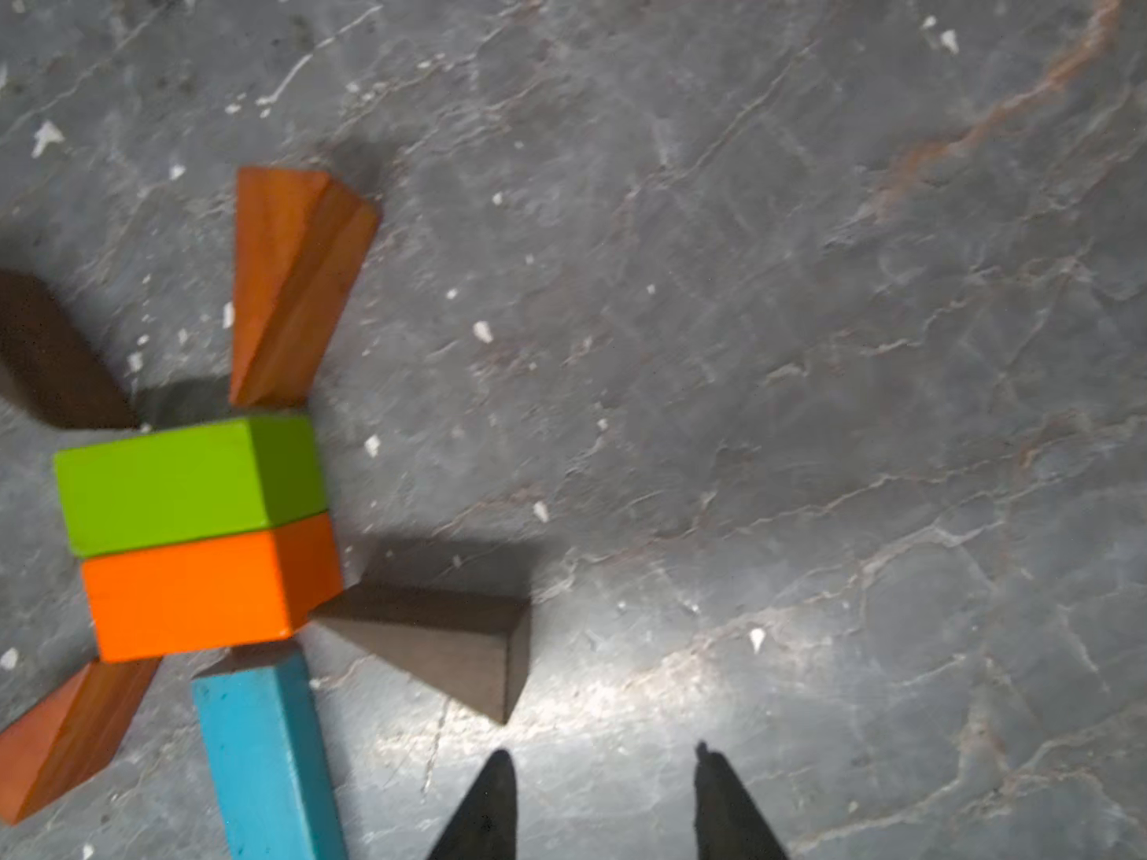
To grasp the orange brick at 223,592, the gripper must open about 29 millimeters.
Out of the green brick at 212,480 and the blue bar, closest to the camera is the green brick.
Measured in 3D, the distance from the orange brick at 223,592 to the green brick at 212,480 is 30 millimeters.
